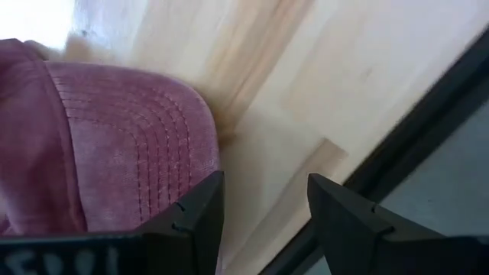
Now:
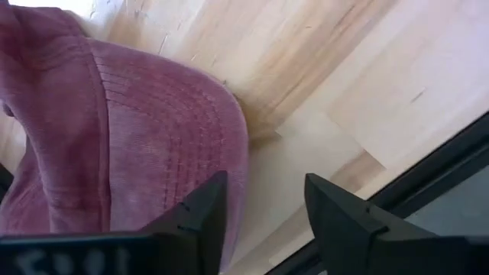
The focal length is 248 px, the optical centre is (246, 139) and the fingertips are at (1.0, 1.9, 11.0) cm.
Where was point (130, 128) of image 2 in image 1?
[94, 142]
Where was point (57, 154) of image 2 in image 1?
[18, 179]
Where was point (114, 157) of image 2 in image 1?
[82, 175]
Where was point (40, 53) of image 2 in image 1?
out of view
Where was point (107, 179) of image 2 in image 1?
[78, 199]
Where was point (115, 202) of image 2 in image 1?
[91, 222]
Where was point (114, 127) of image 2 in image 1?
[78, 144]
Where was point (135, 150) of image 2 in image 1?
[102, 164]
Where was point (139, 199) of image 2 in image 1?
[114, 215]
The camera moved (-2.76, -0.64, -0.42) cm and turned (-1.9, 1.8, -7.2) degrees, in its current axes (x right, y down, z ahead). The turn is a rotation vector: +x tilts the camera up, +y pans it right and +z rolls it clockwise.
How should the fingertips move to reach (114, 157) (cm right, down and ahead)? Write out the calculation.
Same point in image 1: (82, 175)
Lens distortion: small
With the camera's turn undone = (82, 175) rotated by (1.9, -1.8, 7.2) degrees = (68, 146)
Parallax in x = 68 − 114 = -46 px
Pixels from centre = 68 − 246 = -178 px
Depth = (focal length × move right − pixels from centre × move ahead) / parallax = (248 × (-2.76) − (-178) × (-0.42)) / (-46) = (-684.48 − 74.76) / (-46) = -759.24 / (-46) = 16.5 cm
Right of the camera = (x − centre x) × depth / focal length = (114 − 246) × 16.5 / 248 = -8.8 cm
Down from the camera = (y − centre y) × depth / focal length = (157 − 139) × 16.5 / 248 = 1.2 cm
Offset = (right, down, depth) − fingertips = (-8.8, 1.2, 16.5) − (1.0, 1.9, 11.0) = (-9.8, -0.7, 5.5) cm
Between the fingers? no
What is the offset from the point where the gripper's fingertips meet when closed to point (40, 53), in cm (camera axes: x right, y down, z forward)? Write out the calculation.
Same point in image 1: out of view, so can't triangulate
Depth ≈ 15.3 cm
Right of the camera ≈ -12.9 cm
Down from the camera ≈ -5.4 cm
Offset = (right, down, depth) − fingertips = (-12.9, -5.4, 15.3) − (1.0, 1.9, 11.0) = (-13.9, -7.3, 4.3) cm
Between the fingers? no
